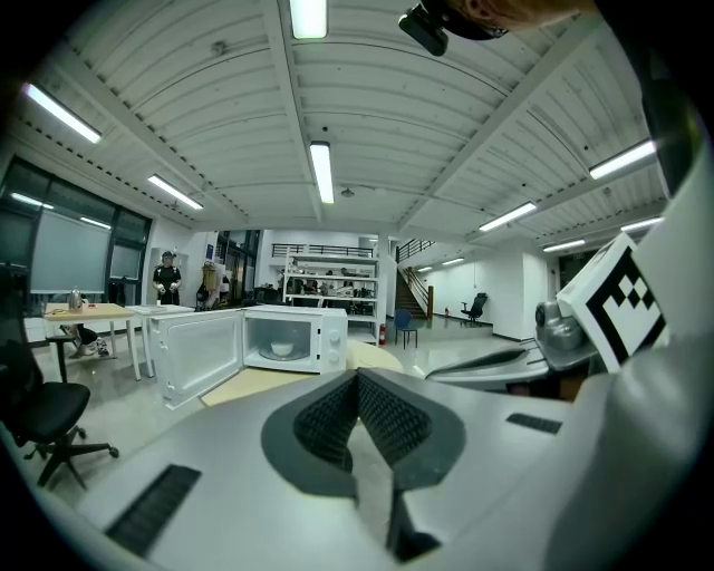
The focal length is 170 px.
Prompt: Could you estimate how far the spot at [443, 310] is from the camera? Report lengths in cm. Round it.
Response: 553 centimeters

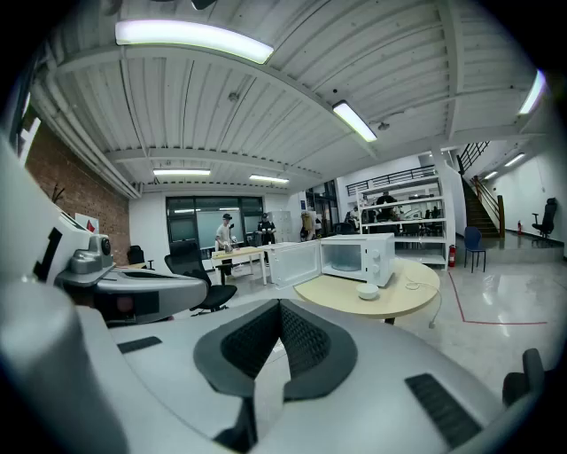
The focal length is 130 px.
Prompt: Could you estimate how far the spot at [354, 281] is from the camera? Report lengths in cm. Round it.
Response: 71 centimeters

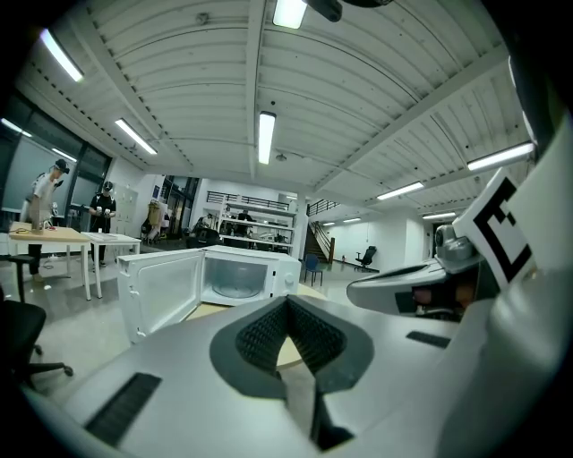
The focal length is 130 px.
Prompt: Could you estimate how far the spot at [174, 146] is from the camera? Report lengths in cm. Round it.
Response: 229 centimeters

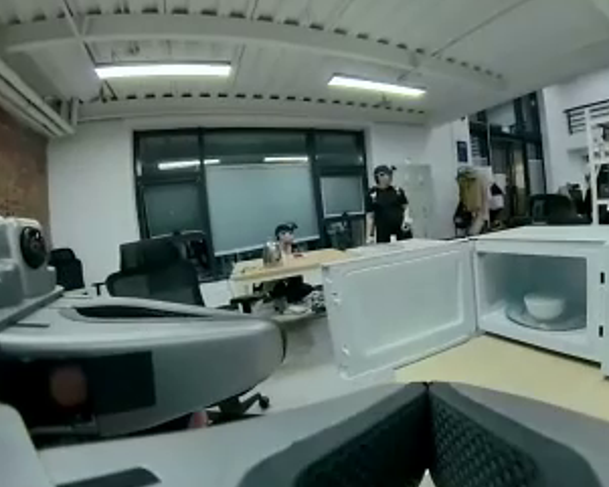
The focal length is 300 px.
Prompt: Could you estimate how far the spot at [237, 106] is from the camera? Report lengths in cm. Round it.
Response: 427 centimeters

